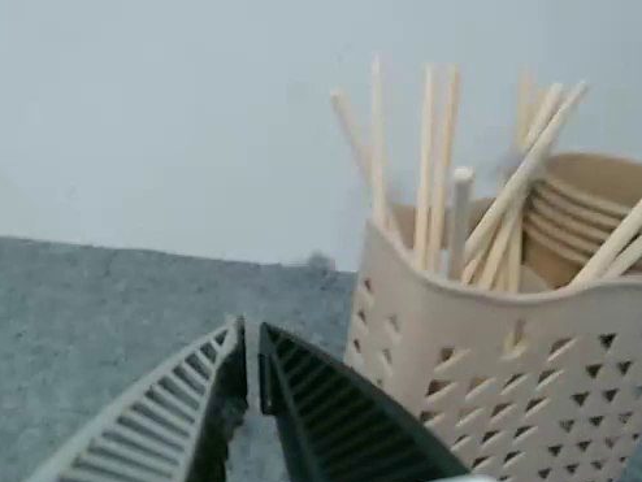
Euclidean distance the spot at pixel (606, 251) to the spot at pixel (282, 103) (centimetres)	28
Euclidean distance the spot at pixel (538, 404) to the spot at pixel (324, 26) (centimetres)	30
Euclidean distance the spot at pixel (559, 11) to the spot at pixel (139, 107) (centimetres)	32
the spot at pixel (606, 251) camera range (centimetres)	23
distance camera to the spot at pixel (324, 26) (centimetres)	42
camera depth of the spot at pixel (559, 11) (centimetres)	42
